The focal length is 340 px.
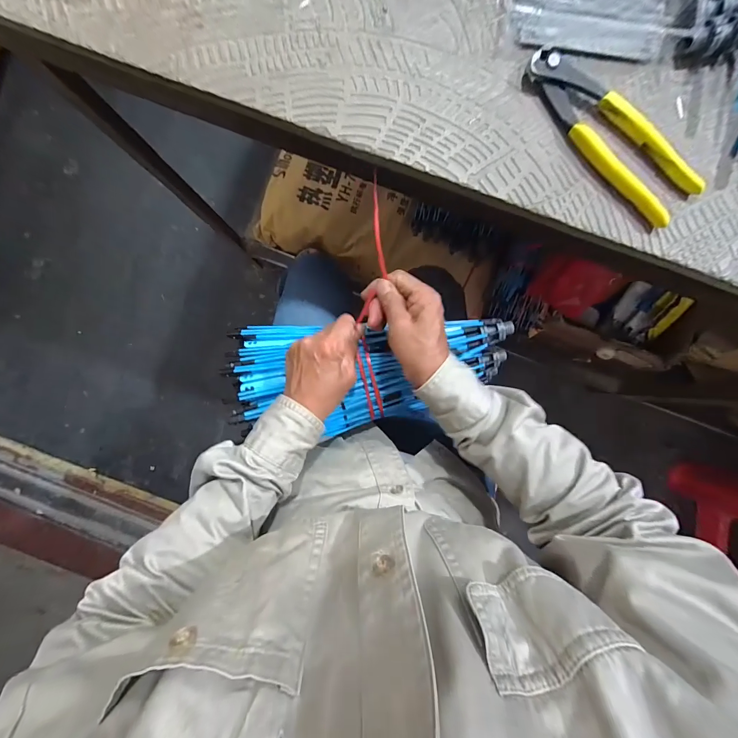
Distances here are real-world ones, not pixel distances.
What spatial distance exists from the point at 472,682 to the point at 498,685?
0.043 feet

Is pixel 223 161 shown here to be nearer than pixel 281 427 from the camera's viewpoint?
No

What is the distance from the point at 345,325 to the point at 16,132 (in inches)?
53.87

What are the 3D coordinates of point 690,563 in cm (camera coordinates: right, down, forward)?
(21.1, 12.7, 22.4)

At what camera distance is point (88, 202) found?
1053 mm

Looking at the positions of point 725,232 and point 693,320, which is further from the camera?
point 693,320

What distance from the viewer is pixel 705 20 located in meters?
0.258

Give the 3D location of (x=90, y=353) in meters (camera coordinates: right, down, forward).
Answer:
(-0.845, -0.047, 1.037)

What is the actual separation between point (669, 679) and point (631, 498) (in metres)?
0.152

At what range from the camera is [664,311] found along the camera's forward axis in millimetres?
757

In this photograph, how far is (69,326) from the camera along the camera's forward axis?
1045mm

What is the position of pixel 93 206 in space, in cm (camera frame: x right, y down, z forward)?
(-84.6, -50.1, 105.2)

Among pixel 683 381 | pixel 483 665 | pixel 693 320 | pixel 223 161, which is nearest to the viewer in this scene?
pixel 483 665

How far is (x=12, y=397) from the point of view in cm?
101.6

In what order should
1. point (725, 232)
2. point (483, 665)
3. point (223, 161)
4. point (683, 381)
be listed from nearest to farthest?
point (483, 665)
point (725, 232)
point (683, 381)
point (223, 161)

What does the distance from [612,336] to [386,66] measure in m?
0.823

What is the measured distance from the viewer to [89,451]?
1021 millimetres

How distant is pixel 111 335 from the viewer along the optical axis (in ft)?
3.445

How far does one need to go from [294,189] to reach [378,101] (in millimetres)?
625

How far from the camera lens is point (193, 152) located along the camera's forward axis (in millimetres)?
1054

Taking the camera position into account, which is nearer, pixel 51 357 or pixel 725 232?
pixel 725 232

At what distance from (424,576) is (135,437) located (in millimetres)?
1102

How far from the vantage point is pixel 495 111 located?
28.0 cm
